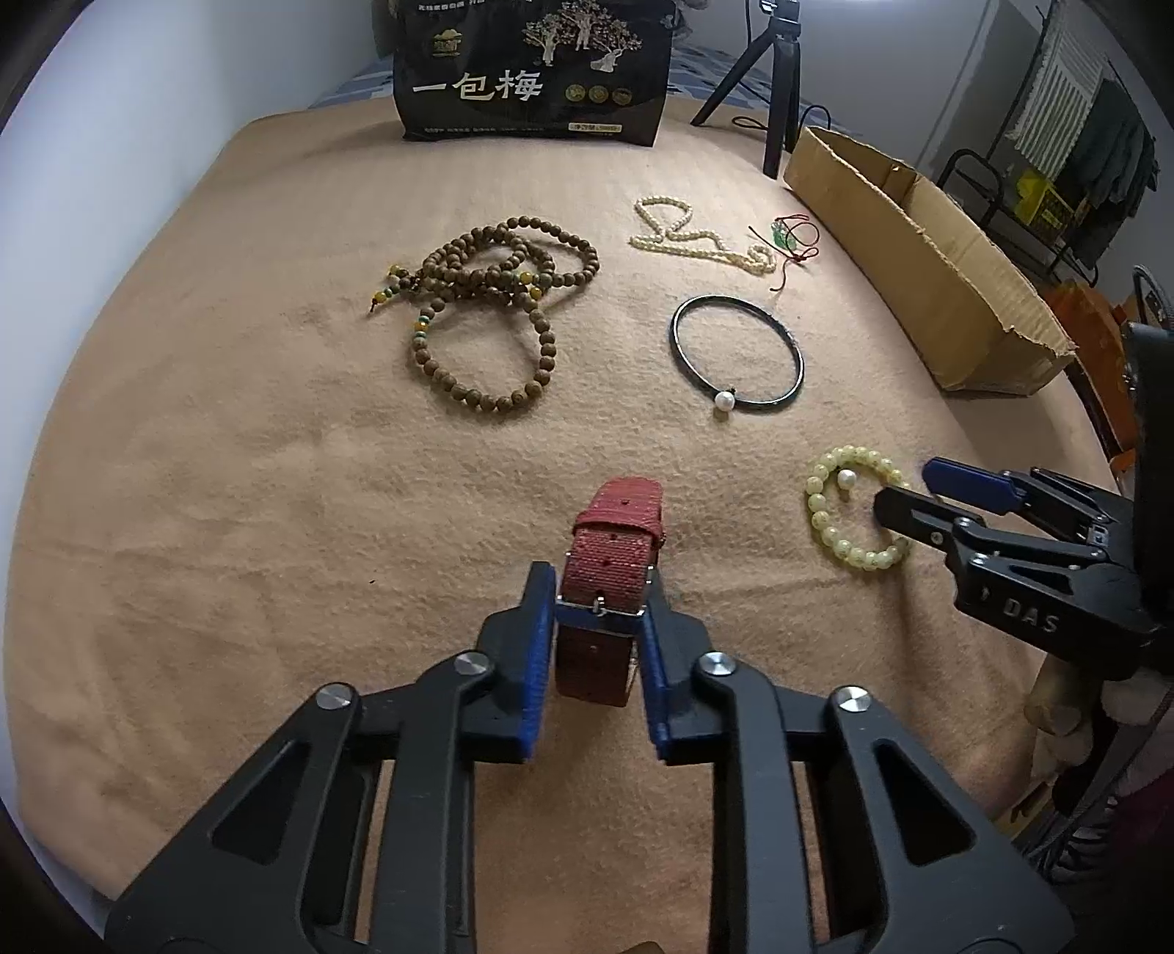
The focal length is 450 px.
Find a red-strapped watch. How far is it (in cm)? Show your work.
Position in the image: (617, 531)
Endpoints: (562, 578), (644, 595)
Size in the image = sqrt((644 - 562)^2 + (595 - 578)^2) = 84 px
Real size: about 1.9 cm
Distance from the camera = focal length * real size / size in the image = 450 * 1.9 / 84 = 10.2 cm
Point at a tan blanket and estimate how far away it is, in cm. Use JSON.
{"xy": [258, 511], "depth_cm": 14.0}
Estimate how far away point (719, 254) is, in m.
0.238
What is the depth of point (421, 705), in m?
0.065
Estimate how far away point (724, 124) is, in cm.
40.4
